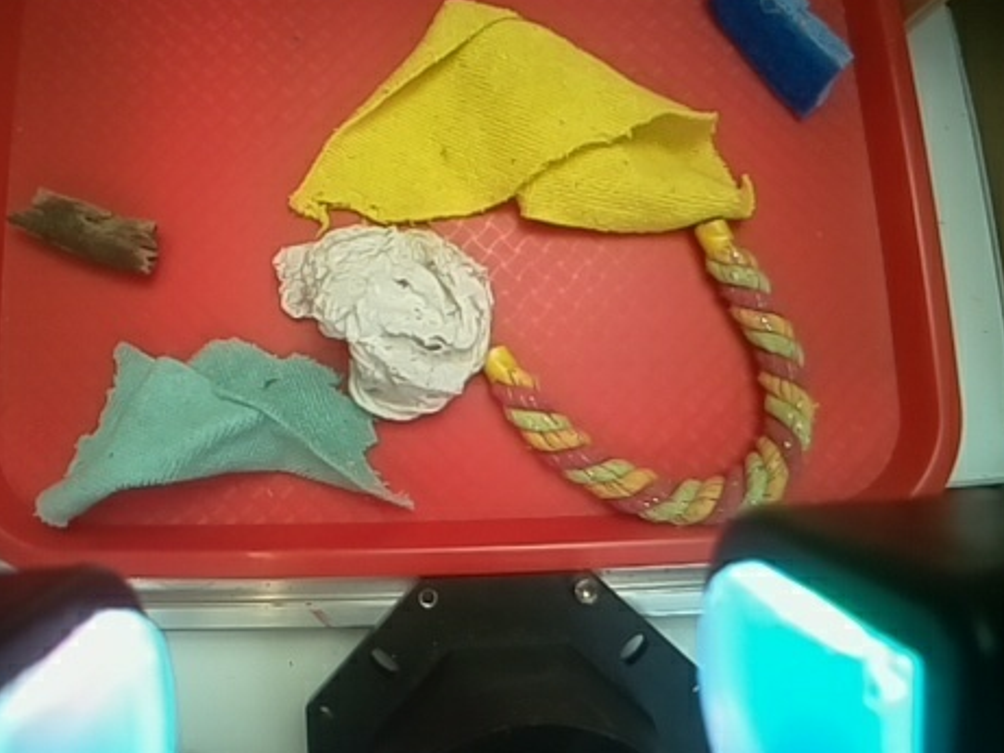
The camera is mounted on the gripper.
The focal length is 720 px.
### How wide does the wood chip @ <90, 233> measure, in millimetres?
About 22mm

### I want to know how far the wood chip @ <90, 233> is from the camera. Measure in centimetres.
About 27.9cm

